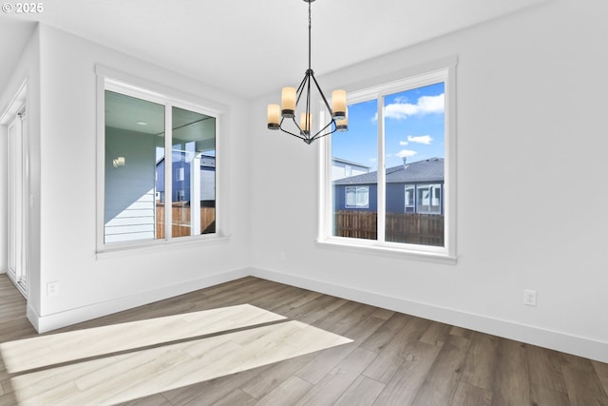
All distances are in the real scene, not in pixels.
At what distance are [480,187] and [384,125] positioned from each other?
1.26m

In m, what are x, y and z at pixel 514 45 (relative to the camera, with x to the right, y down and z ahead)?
(1.82, -1.37, 2.52)

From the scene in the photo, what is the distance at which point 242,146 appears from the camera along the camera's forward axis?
4.56 m

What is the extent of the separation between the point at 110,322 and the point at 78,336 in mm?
292

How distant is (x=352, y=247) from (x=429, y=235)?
87 cm

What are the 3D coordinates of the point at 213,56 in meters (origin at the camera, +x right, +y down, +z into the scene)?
(-1.02, -1.65, 3.28)

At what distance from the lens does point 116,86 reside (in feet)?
10.7

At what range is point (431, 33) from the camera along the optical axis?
2.82 meters

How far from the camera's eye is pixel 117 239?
328 centimetres

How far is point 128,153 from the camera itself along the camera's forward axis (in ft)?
11.1

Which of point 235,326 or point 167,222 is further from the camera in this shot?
point 167,222

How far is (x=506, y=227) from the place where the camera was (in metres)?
2.57

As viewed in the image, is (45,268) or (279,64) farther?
(279,64)

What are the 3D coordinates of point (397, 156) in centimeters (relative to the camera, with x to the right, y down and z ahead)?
(107, -53, 333)

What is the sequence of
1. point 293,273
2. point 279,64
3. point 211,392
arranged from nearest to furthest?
point 211,392
point 279,64
point 293,273

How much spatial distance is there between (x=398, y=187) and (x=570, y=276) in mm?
1636

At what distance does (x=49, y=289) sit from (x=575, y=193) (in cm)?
456

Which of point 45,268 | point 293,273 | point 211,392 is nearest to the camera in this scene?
point 211,392

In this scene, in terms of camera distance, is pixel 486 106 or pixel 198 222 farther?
pixel 198 222

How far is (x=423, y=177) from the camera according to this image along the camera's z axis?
3.17 meters

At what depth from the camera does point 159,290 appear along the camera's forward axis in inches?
138

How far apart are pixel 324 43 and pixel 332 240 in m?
2.31

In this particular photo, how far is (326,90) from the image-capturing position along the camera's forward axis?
12.4 ft
